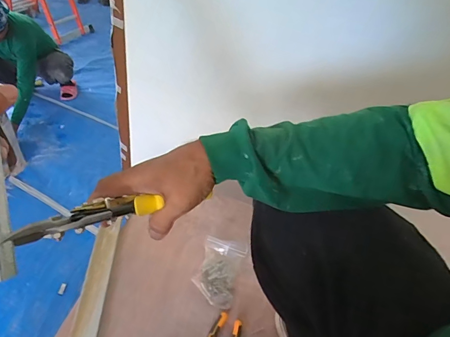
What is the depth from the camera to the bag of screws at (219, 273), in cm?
75.1
